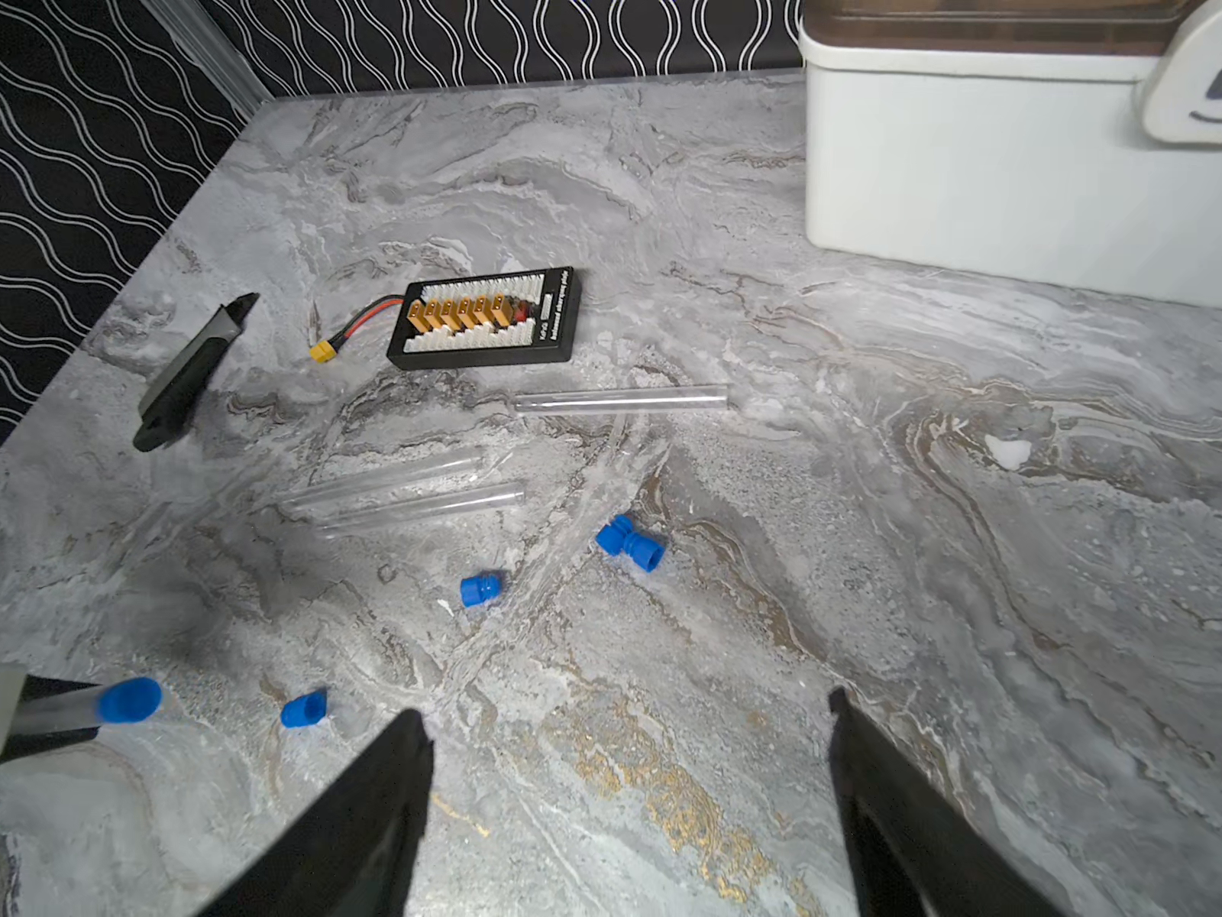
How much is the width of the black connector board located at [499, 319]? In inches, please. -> I'd say 2.7 inches.
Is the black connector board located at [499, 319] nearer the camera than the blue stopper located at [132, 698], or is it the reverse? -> The blue stopper is in front.
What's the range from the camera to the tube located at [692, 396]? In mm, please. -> It's about 334 millimetres away.
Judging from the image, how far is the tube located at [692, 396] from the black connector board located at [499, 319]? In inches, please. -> Around 6.1 inches, point to point.
